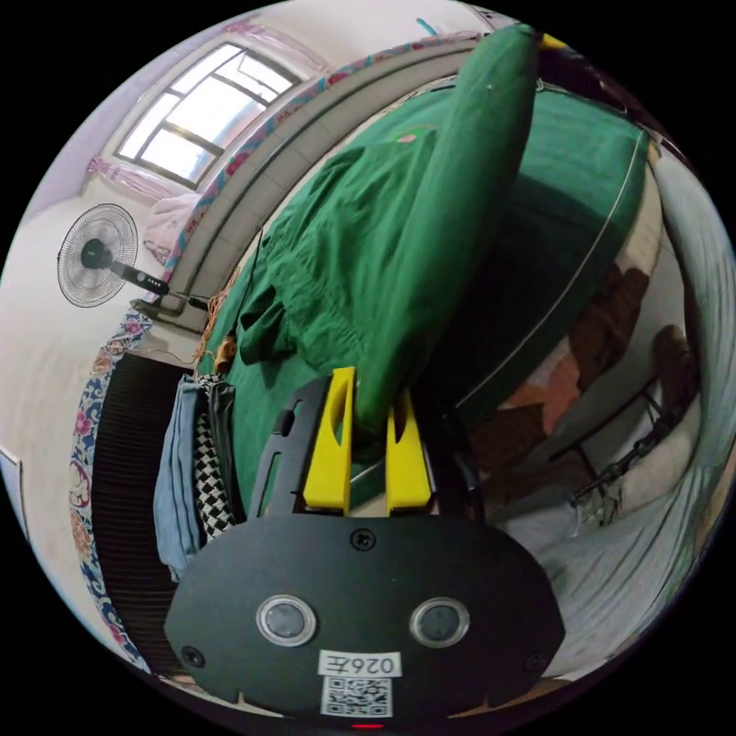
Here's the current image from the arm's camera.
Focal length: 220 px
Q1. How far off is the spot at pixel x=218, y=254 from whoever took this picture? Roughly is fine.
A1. It's 102 cm away.

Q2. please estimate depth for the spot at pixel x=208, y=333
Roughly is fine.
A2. The depth is 66 cm.

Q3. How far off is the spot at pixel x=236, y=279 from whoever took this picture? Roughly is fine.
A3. Roughly 70 cm from the viewpoint.

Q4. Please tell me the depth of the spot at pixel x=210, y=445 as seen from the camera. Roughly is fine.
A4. It's roughly 33 cm from the lens.

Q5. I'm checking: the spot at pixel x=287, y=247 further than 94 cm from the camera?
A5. no

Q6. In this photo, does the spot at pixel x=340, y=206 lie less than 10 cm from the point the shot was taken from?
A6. no

